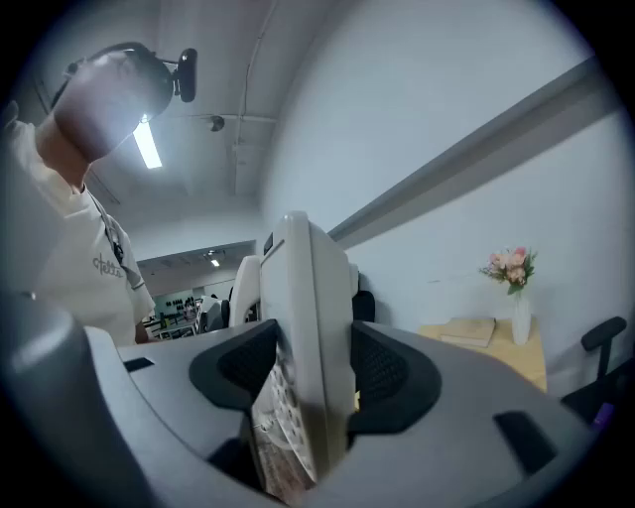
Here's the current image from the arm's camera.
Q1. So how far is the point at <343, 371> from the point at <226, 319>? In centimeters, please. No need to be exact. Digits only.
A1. 15

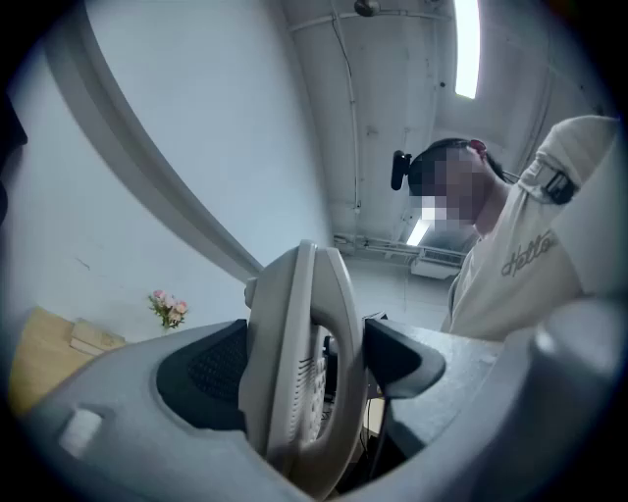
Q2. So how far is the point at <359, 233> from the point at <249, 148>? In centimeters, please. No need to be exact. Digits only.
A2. 280

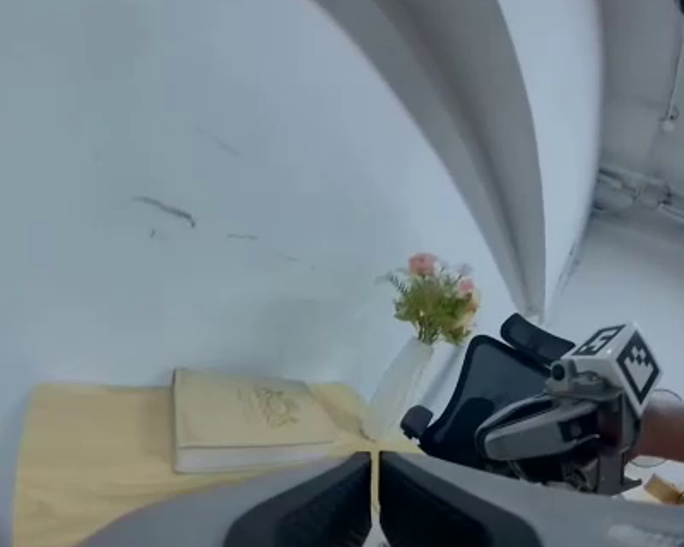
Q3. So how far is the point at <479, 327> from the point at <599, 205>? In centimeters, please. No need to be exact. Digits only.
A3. 278

